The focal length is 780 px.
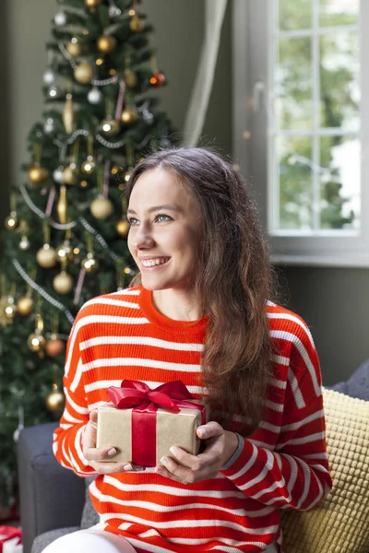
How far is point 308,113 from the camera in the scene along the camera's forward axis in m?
3.07

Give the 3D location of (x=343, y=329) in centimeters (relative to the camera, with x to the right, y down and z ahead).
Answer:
(58, 19, 287)

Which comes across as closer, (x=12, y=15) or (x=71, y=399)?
(x=71, y=399)

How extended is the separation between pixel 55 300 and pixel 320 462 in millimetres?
1502

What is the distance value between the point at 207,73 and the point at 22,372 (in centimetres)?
132

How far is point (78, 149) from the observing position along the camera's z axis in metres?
2.70

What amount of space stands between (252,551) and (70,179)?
160cm

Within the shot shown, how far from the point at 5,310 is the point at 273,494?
164 cm

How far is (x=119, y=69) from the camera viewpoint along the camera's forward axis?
8.95 feet

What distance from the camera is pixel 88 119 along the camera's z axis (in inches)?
106

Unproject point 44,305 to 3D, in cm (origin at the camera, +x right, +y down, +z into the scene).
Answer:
(-49, 10, 273)

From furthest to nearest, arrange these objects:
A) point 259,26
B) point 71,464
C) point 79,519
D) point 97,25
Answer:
point 259,26 > point 97,25 > point 79,519 > point 71,464

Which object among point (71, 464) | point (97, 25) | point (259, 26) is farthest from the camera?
point (259, 26)

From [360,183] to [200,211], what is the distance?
1.63 m

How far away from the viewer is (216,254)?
1354 mm

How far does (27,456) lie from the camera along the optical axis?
1.96m

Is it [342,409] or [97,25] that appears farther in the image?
[97,25]

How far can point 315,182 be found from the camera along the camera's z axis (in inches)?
121

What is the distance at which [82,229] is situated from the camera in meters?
2.71

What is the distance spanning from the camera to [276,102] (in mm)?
3156

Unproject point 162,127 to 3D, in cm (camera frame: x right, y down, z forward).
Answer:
(-8, -52, 275)

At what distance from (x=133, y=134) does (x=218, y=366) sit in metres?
1.48

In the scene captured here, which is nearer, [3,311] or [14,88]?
[3,311]
